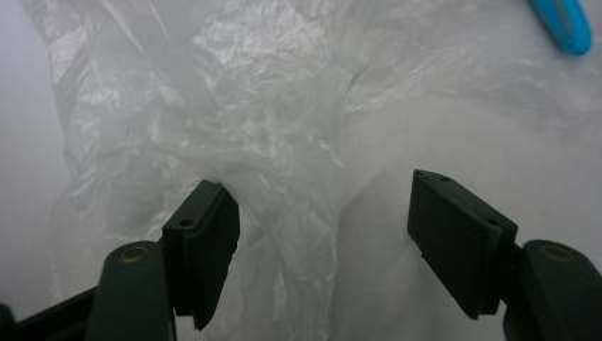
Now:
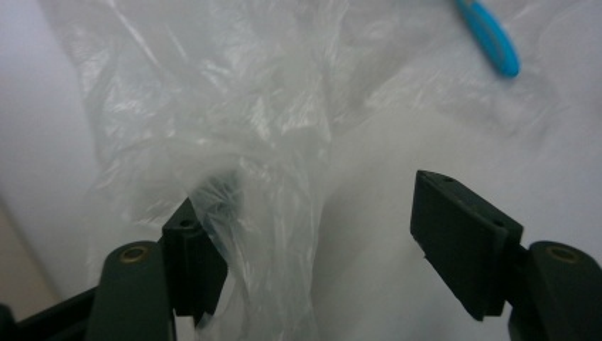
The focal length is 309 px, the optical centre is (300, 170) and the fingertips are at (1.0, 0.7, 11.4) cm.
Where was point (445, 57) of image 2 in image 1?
[489, 31]
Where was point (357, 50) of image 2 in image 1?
[375, 32]
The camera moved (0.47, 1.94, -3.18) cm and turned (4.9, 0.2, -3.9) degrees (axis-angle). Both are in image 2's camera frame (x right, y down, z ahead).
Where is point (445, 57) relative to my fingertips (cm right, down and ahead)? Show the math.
In image 1: (489, 31)
Lens distortion: small
Corrected for the turn = (489, 31) rotated by (-4.9, -0.2, 3.9) degrees = (489, 74)
Parallax in x = 489 - 445 = 44 px
Pixels from centre = 489 - 300 = 189 px
Depth = (focal length · move right - pixels from centre · move ahead) / parallax = (309 · 0.47 - 189 · (-3.18)) / 44 = (145.23 - (-601.02)) / 44 = 746.25 / 44 = 17.0 cm
Right of the camera = (x - centre x) · depth / focal length = (445 - 300) · 17.0 / 309 = 8.0 cm
Down from the camera = (y - centre y) · depth / focal length = (57 - 170) · 17.0 / 309 = -6.2 cm
Offset = (right, down, depth) - fingertips = (8.0, -6.2, 17.0) - (1.0, 0.7, 11.4) = (7.0, -6.9, 5.6) cm
Is that point where the fingertips would close? no
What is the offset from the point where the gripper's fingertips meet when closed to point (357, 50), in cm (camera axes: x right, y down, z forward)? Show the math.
In image 1: (375, 32)
Lens distortion: small
Corrected for the turn = (375, 32) rotated by (-4.9, -0.2, 3.9) degrees = (379, 68)
Parallax in x = 379 - 357 = 22 px
Pixels from centre = 379 - 300 = 79 px
Depth = (focal length · move right - pixels from centre · move ahead) / parallax = (309 · 0.47 - 79 · (-3.18)) / 22 = (145.23 - (-251.22)) / 22 = 396.45 / 22 = 18.0 cm
Right of the camera = (x - centre x) · depth / focal length = (357 - 300) · 18.0 / 309 = 3.3 cm
Down from the camera = (y - centre y) · depth / focal length = (50 - 170) · 18.0 / 309 = -7.0 cm
Offset = (right, down, depth) - fingertips = (3.3, -7.0, 18.0) - (1.0, 0.7, 11.4) = (2.3, -7.7, 6.6) cm
Is that point where the fingertips would close? no
